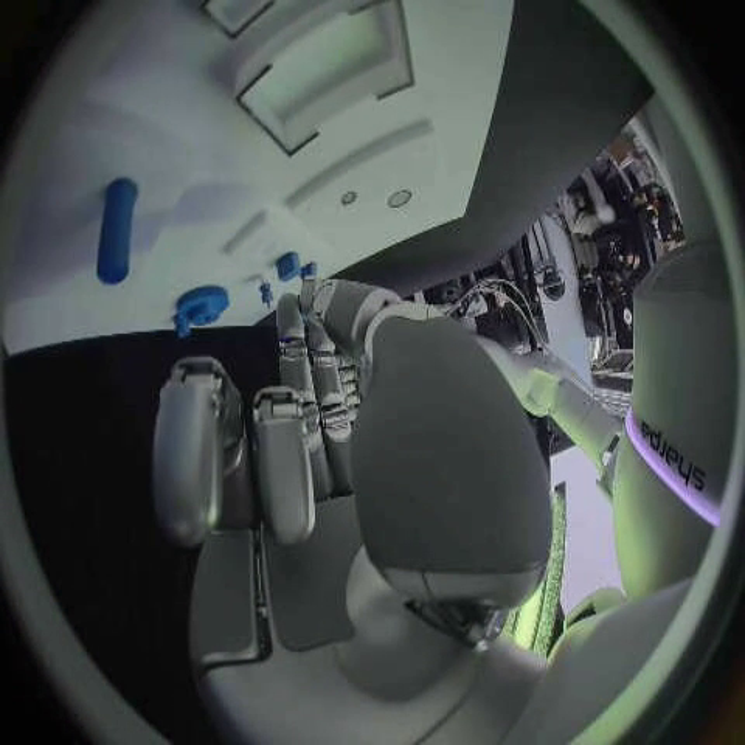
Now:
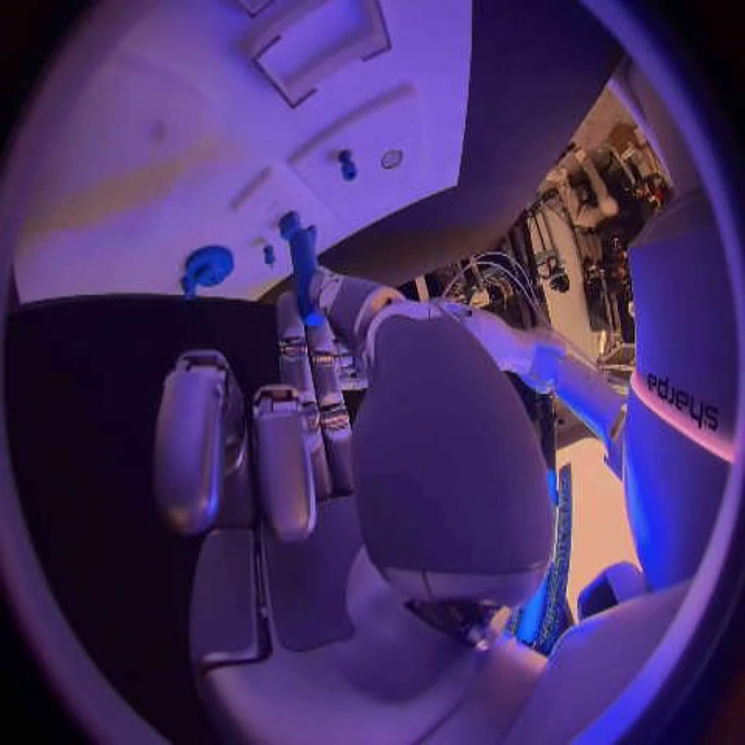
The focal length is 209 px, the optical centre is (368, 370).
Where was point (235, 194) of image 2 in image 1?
[226, 239]
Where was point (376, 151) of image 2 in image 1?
[383, 191]
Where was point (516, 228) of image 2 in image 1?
[516, 246]
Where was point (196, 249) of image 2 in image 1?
[188, 290]
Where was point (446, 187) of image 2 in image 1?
[452, 218]
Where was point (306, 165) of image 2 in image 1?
[305, 207]
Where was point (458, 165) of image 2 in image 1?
[467, 197]
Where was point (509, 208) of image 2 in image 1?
[514, 231]
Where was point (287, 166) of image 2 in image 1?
[284, 208]
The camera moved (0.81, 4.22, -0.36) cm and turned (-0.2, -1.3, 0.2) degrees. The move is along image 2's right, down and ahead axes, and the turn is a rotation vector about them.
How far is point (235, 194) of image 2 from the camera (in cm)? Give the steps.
Same point in image 1: (226, 239)
Lens distortion: too large to triangulate
Depth by eye ≈ 14.2 cm
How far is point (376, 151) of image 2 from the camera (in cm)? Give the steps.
Same point in image 1: (383, 191)
Lens distortion: too large to triangulate
Depth by eye ≈ 15.5 cm
